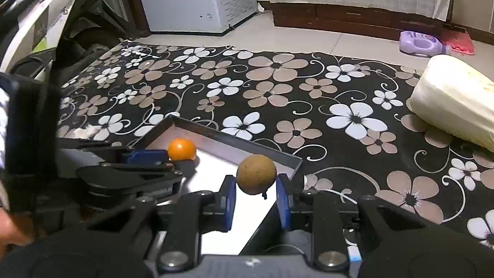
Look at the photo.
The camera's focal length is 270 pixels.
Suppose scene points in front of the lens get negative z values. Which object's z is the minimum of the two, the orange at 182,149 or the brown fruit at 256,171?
the orange

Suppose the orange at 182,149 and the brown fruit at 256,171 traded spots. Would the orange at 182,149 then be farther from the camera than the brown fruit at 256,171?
no

